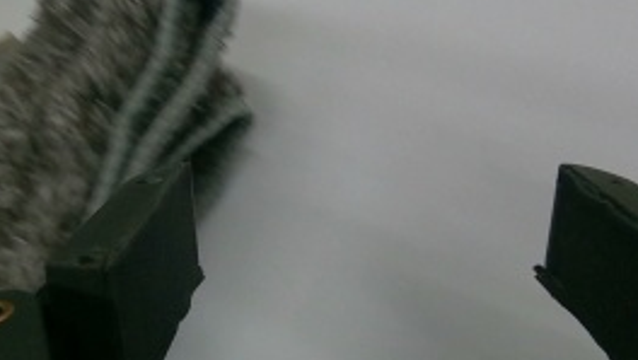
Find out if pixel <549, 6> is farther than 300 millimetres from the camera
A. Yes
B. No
B
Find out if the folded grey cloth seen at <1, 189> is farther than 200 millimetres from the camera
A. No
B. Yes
A
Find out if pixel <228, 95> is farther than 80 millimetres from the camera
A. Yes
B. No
A
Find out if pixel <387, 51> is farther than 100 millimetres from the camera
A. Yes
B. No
A
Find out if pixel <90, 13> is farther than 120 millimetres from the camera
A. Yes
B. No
A
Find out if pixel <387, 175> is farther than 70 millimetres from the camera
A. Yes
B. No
A
